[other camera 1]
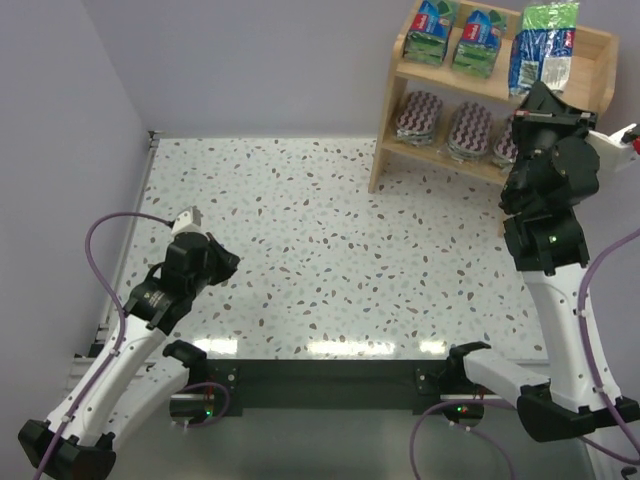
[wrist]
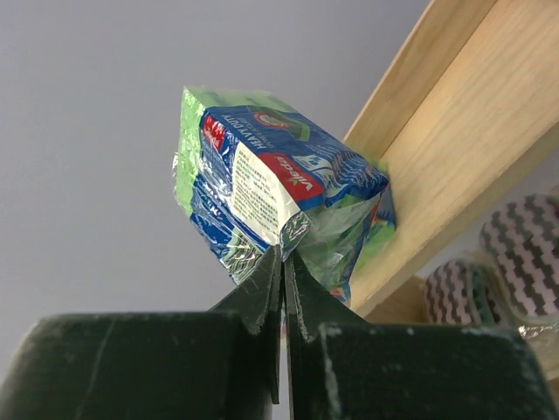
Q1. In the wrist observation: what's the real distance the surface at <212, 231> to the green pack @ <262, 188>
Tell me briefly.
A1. Close to 50 mm.

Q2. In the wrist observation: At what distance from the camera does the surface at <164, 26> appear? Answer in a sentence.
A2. It's 523 mm away.

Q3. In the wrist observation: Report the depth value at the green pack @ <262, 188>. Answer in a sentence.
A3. I'd say 145 mm.

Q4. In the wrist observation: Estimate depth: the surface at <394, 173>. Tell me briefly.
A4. 377 mm or so.

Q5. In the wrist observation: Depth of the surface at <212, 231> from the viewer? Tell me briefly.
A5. Looks like 181 mm.

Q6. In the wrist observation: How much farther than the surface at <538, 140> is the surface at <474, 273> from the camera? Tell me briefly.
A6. Around 239 mm, I think.

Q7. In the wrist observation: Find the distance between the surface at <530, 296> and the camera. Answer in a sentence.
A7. The surface at <530, 296> sits about 338 mm away.

